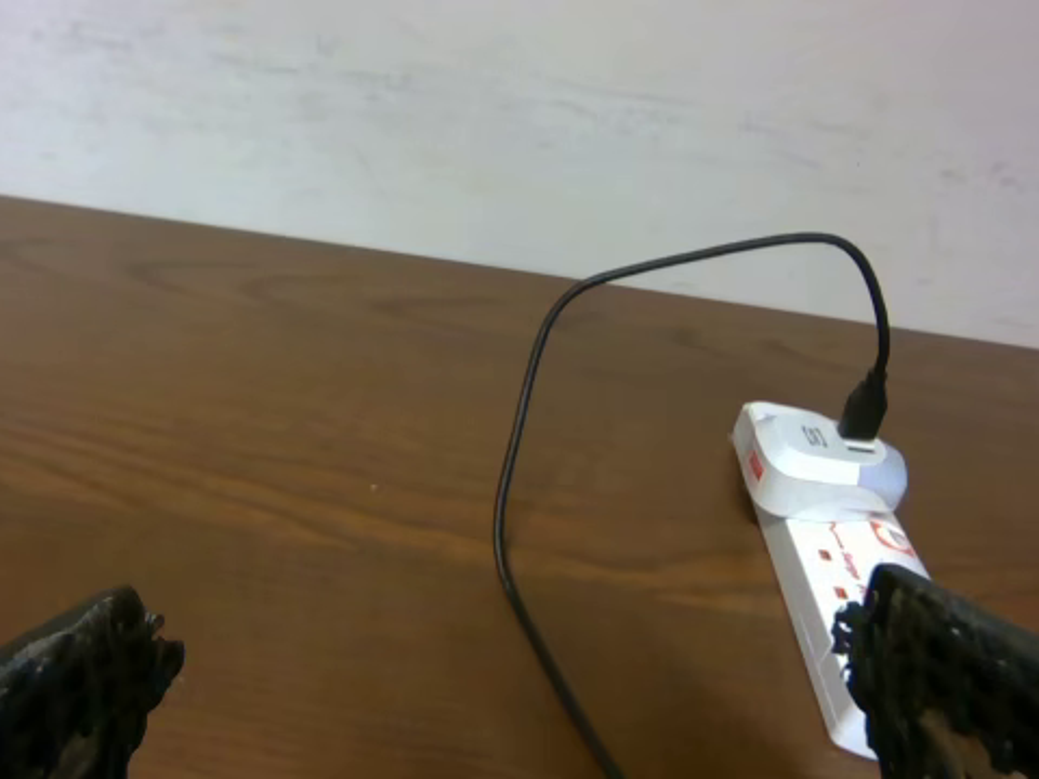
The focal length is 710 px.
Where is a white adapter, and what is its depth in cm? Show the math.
Location: (827, 483)
Opposite edges: (783, 590), (910, 548)
Size in pixels = sqrt((910 - 783)^2 + (590 - 548)^2) = 134 px
Physical size: about 5.9 cm
Distance = focal length * physical size / size in pixels = 710 * 5.9 / 134 = 31.3 cm
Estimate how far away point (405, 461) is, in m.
0.37
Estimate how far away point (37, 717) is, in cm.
6.9
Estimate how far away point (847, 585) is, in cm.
30.0
